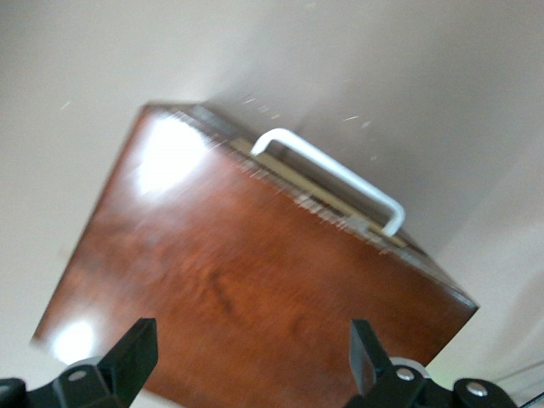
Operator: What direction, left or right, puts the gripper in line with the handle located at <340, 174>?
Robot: right
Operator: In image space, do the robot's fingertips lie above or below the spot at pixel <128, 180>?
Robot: below
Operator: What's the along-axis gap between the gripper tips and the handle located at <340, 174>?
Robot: 158 millimeters
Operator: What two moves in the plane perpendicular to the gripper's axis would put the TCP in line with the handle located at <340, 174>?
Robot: 73 millimeters right / 80 millimeters up
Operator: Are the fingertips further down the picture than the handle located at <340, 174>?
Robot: yes
